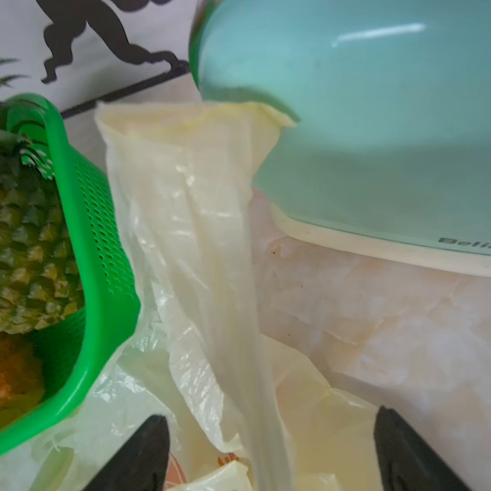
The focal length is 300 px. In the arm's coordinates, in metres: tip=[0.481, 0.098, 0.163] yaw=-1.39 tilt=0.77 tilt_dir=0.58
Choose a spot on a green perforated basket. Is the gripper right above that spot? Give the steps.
Green perforated basket: pixel (85, 349)
Where the gripper would land: (339, 376)
Gap right in the image ~ -0.147 m
Gap up in the image ~ 0.018 m
Image right, in the arm's axes = (cos(yaw), sin(yaw)) = (cos(-1.39), sin(-1.39)) = (0.180, -0.984)
Image up, in the arm's axes = (-sin(yaw), cos(yaw)) = (0.984, 0.180)
Move = gap right * image right + gap up * image up = -0.147 * (0.180, -0.984) + 0.018 * (0.984, 0.180) = (-0.009, 0.148) m
Goal = tip + move = (0.481, 0.098) + (-0.009, 0.148) = (0.472, 0.246) m
Length of the move = sqrt((-0.009)**2 + 0.148**2) = 0.148 m
Lined up (within 0.02 m)? 0.148 >= 0.02, so no
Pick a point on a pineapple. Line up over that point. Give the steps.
Pineapple: pixel (1, 235)
Where the gripper would land: (339, 376)
Gap right in the image ~ -0.232 m
Gap up in the image ~ 0.093 m
Image right, in the arm's axes = (cos(yaw), sin(yaw)) = (cos(-1.39), sin(-1.39)) = (0.180, -0.984)
Image up, in the arm's axes = (-sin(yaw), cos(yaw)) = (0.984, 0.180)
Move = gap right * image right + gap up * image up = -0.232 * (0.180, -0.984) + 0.093 * (0.984, 0.180) = (0.050, 0.245) m
Goal = tip + move = (0.481, 0.098) + (0.050, 0.245) = (0.531, 0.343) m
Length of the move = sqrt(0.050**2 + 0.245**2) = 0.250 m
Already lined up (within 0.02 m)? 0.250 >= 0.02, so no
